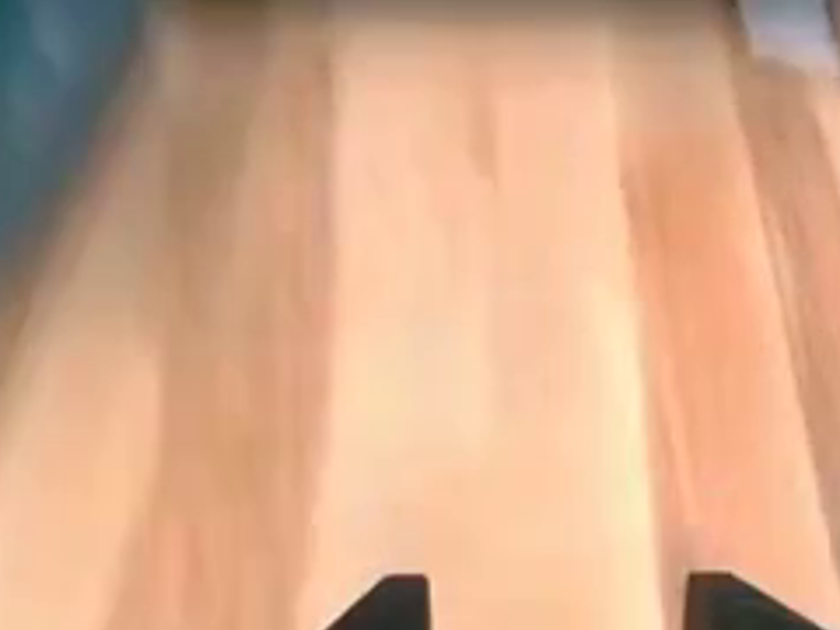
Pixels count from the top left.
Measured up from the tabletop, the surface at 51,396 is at 0 cm.
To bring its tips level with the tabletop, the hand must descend 14 cm.
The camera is 24 cm above the tabletop.
